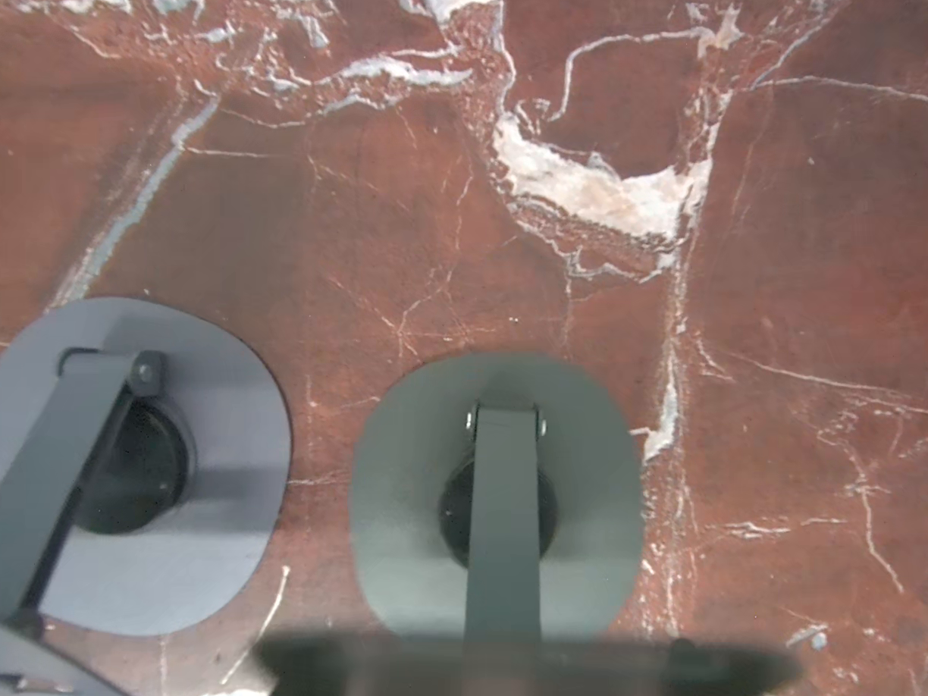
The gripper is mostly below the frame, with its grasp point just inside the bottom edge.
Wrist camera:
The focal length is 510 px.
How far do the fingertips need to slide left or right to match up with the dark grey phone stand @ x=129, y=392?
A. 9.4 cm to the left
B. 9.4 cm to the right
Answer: A
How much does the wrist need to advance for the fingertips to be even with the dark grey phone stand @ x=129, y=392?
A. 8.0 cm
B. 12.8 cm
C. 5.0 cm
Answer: C
